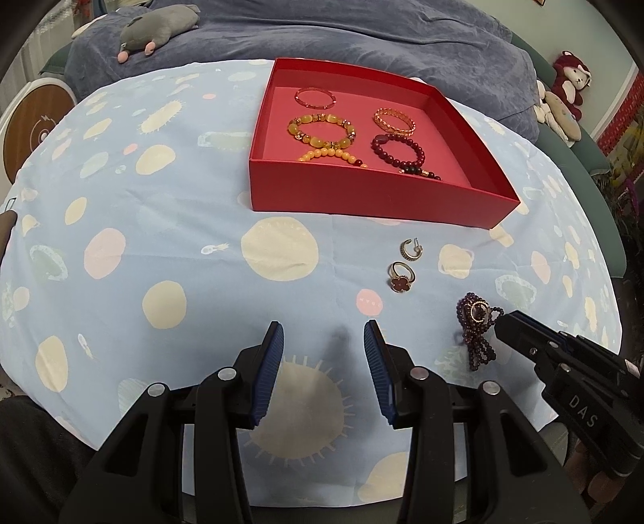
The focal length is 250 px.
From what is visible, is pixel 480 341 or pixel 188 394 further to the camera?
pixel 480 341

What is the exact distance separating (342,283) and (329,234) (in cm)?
3.9

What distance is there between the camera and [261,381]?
77 millimetres

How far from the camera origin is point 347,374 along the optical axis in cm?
13.7

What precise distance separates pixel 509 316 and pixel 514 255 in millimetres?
126

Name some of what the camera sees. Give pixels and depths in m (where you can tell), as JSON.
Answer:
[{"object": "red box", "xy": [362, 198], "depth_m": 0.172}, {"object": "hoop earring", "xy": [410, 249]}, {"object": "grey plush toy", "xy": [157, 32]}, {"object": "necklace", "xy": [475, 322]}, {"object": "cloth-covered table", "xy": [160, 241], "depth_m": 0.154}, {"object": "gold ring", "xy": [400, 276]}]

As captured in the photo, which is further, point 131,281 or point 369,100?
point 369,100

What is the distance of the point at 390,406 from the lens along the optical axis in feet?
0.225

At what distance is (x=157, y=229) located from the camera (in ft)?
0.518

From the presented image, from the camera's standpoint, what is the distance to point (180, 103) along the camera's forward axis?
0.788ft

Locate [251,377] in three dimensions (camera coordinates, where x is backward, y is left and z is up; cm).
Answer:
(-7.5, 2.4, -3.9)

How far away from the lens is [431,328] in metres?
0.159

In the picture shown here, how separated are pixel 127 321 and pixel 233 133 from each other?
0.200 m

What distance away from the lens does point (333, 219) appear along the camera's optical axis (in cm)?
18.6

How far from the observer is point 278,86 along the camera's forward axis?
0.917ft

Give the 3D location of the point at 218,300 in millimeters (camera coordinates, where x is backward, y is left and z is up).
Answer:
(-145, 65, -24)

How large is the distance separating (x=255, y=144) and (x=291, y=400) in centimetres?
16.4

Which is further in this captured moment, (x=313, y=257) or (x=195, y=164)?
(x=195, y=164)
